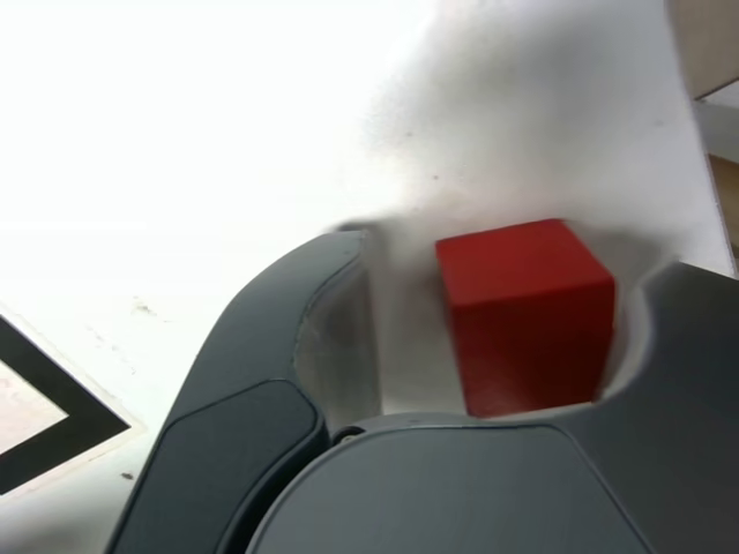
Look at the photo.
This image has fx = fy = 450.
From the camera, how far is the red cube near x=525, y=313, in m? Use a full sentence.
The estimated depth of the red cube near x=525, y=313 from the camera is 0.110 metres.

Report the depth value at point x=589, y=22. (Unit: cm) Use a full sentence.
Looking through the camera, point x=589, y=22 is about 11.7 centimetres away.

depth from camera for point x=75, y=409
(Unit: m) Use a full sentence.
Point x=75, y=409 is at a depth of 0.185 metres.

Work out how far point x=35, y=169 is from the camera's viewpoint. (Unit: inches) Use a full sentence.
The distance from the camera to point x=35, y=169 is 5.4 inches.

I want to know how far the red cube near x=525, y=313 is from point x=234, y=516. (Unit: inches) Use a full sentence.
A straight line from the red cube near x=525, y=313 to point x=234, y=516 would be 3.2 inches long.

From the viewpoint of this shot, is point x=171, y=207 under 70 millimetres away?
no

